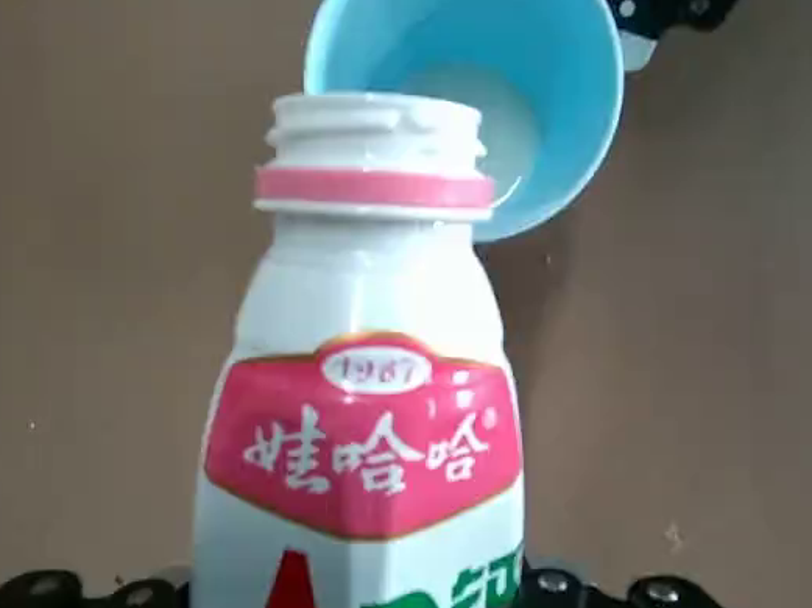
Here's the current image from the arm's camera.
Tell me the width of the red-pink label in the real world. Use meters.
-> 0.028 metres.
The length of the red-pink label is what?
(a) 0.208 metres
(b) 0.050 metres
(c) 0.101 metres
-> b
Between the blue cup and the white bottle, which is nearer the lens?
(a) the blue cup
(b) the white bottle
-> b
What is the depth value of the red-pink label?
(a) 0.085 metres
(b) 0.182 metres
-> a
